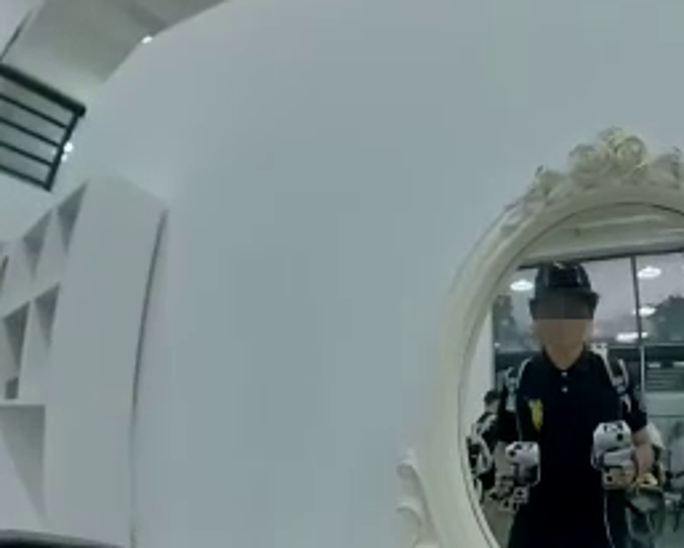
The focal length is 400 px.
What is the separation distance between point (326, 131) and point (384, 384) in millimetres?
603

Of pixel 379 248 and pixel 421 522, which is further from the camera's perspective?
pixel 379 248

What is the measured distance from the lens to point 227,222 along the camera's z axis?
109.2 cm

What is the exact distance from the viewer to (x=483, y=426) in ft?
1.700

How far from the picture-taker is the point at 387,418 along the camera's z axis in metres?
0.599

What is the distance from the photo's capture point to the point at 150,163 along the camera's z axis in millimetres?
1609

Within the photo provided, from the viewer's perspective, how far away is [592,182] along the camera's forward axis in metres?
0.497

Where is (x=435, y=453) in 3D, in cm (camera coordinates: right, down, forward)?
(12.1, 24.2, 49.9)

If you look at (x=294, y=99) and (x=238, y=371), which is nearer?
(x=238, y=371)

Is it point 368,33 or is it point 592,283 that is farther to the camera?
point 368,33

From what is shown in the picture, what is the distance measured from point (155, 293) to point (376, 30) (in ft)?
3.076

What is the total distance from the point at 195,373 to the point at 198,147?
30.10 inches

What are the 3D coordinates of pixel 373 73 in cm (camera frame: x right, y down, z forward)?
(5.6, -45.9, 92.4)

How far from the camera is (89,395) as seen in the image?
1.075 metres

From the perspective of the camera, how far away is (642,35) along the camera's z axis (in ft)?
1.893

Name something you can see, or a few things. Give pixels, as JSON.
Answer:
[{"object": "mirror", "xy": [634, 408]}]

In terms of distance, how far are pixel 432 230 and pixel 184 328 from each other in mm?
726

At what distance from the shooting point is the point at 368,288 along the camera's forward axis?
0.711 metres
